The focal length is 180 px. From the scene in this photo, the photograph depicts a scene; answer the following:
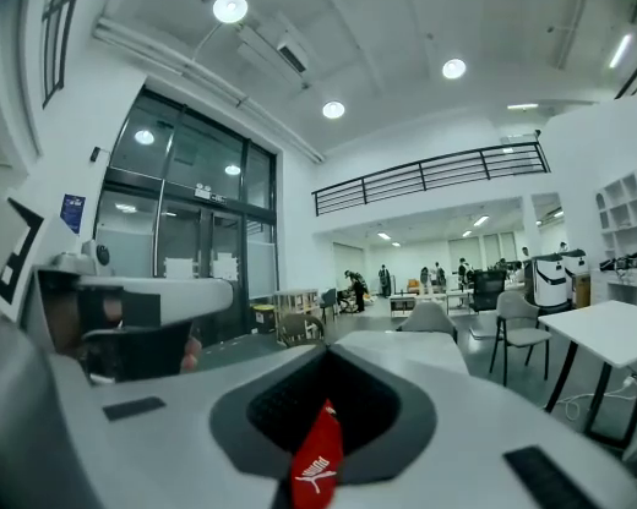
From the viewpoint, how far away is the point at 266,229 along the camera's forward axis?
440.3 cm

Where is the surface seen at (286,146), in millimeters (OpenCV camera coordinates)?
(-914, -2979, 4659)

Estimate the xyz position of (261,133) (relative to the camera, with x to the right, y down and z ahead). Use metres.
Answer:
(-1.394, -2.899, 3.932)

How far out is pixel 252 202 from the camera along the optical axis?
4.194 meters

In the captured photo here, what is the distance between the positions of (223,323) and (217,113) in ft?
13.775

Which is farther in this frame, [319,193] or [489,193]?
[319,193]

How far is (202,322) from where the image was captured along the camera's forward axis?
283.0 centimetres

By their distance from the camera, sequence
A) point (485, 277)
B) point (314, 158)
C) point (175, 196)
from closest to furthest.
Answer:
point (485, 277) < point (175, 196) < point (314, 158)

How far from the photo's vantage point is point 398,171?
4294 mm

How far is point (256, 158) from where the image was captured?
434.7cm

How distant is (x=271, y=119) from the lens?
3.745 meters

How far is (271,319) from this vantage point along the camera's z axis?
3.699 meters

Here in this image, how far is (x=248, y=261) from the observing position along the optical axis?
12.614 ft

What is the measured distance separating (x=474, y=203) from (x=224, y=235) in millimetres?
5232

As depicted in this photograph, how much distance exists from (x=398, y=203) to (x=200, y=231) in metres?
4.239

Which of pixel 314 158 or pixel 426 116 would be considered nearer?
pixel 426 116

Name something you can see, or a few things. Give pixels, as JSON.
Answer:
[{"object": "white leaping-cat logo", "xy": [315, 469]}]

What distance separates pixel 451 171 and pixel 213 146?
534.7 centimetres
